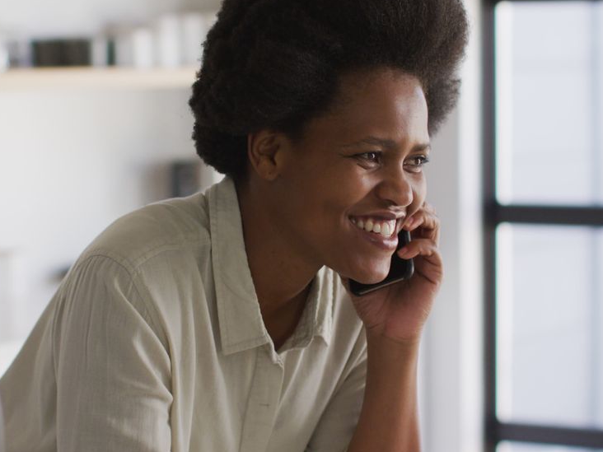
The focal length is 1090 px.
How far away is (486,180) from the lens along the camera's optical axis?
3295 mm

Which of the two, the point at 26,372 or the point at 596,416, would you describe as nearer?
the point at 26,372

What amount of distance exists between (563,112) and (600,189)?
26cm

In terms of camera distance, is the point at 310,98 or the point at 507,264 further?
the point at 507,264

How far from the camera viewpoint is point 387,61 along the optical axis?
3.81 ft

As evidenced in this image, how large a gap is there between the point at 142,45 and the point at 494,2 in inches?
43.1

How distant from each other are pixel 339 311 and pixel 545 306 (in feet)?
6.87

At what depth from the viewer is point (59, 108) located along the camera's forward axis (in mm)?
3088

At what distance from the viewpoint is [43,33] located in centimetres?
302

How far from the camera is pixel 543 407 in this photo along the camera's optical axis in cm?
340

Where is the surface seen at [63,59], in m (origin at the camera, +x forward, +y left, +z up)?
(2.80, 0.61, 0.43)

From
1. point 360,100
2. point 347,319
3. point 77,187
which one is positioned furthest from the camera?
point 77,187

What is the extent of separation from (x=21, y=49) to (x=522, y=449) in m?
1.95

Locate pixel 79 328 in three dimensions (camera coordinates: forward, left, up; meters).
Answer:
(1.07, 0.22, -0.10)

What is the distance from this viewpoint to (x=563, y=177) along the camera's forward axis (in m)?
3.28

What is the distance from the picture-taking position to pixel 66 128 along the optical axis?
10.2 ft

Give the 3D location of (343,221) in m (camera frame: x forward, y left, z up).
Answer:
(1.15, -0.04, 0.01)

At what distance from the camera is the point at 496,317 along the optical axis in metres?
3.37

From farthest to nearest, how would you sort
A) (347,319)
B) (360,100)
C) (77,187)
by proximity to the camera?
(77,187) → (347,319) → (360,100)

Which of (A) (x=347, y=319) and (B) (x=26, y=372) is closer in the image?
(B) (x=26, y=372)

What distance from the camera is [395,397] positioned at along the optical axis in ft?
4.40

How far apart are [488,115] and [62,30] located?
4.19ft

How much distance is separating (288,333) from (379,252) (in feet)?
0.66
